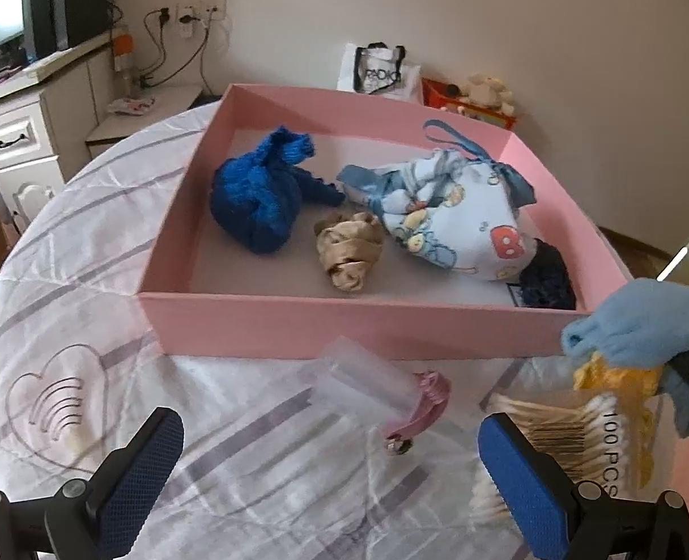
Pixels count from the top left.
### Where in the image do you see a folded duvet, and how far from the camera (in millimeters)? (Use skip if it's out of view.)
skip

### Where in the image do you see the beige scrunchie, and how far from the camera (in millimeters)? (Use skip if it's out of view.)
<348, 251>, 187 mm

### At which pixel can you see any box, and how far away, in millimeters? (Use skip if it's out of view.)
<345, 325>, 158 mm

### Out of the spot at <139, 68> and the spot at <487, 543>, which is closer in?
The spot at <487, 543> is nearer.

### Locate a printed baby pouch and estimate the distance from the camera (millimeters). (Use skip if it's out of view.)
<459, 223>, 187 mm

